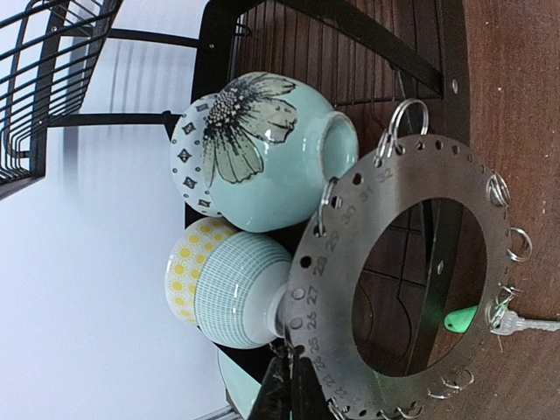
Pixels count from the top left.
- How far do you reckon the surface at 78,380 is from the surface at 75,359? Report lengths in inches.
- 1.5 in
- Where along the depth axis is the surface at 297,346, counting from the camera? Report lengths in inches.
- 3.7 in
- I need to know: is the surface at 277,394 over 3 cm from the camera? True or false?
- true
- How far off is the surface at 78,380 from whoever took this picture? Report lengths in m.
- 0.303 m
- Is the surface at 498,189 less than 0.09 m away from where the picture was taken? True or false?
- false
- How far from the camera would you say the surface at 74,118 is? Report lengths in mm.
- 222 mm
